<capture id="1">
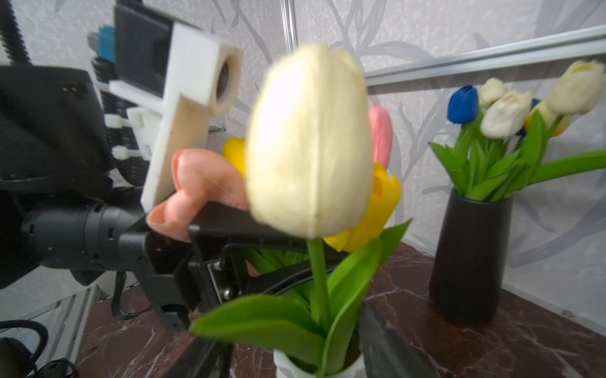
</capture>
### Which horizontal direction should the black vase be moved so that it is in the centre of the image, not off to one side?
left

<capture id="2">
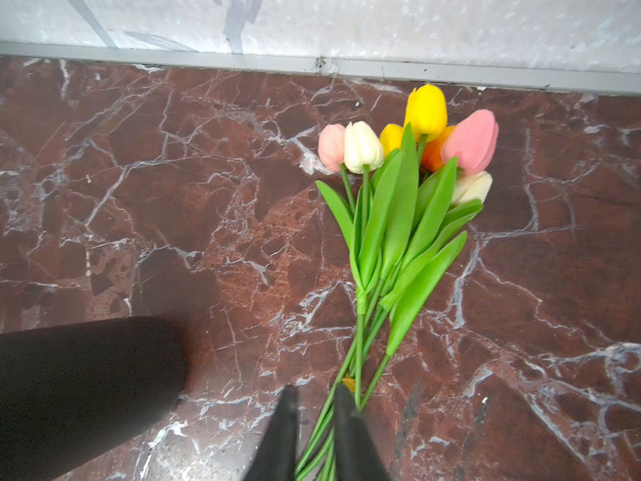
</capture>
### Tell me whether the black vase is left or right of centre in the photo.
left

